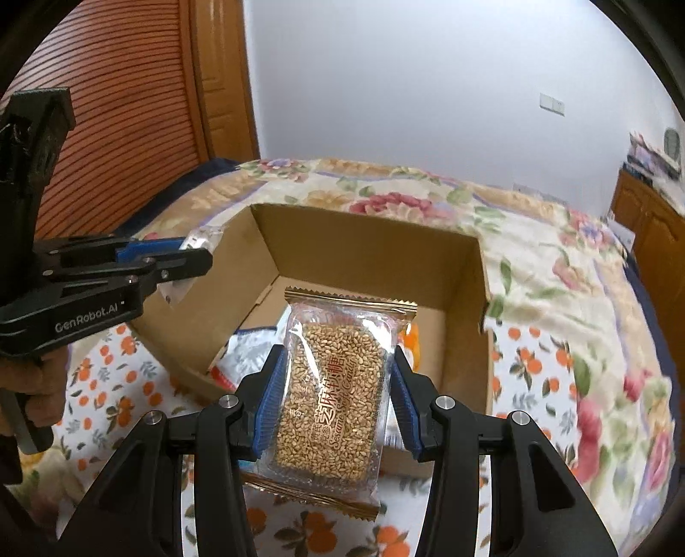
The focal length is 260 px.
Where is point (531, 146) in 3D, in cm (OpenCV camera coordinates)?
(115.7, -81.2, 107.2)

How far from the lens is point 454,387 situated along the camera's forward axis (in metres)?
0.21

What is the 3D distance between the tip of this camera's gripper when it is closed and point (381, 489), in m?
0.17

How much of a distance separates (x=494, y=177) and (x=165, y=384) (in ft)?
5.83

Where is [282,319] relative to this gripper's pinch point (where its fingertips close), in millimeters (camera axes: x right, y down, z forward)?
(-72, 11, 216)

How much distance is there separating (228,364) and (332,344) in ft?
0.68

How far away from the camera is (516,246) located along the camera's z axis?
0.51 metres

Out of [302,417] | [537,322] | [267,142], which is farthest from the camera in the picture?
[267,142]

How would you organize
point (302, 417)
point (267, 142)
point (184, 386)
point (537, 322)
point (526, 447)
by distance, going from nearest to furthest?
point (526, 447)
point (302, 417)
point (184, 386)
point (537, 322)
point (267, 142)

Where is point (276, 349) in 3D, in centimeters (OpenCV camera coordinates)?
(-2.6, 2.9, 11.3)

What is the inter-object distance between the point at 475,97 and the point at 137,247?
1.67m

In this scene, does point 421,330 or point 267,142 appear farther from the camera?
point 267,142

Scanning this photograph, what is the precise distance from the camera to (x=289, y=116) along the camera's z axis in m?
1.57

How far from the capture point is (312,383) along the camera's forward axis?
0.11m

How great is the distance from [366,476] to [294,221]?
314mm

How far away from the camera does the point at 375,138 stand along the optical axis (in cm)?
147.9

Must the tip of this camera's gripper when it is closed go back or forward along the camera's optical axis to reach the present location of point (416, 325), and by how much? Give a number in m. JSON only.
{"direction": "forward", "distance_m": 0.185}

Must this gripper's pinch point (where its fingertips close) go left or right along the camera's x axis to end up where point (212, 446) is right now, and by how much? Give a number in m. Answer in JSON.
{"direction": "left", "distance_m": 0.035}

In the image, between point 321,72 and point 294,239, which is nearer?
point 294,239

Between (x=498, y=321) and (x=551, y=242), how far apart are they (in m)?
0.42

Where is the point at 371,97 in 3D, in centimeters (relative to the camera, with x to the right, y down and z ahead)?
(22.0, -113.5, 130.8)

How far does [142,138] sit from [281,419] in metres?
0.88

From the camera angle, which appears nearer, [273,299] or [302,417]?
[302,417]

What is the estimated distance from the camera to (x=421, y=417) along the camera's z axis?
0.240 ft

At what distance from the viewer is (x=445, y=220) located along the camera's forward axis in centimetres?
61.2

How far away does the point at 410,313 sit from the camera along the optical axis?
11.7 centimetres

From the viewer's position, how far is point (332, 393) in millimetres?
104
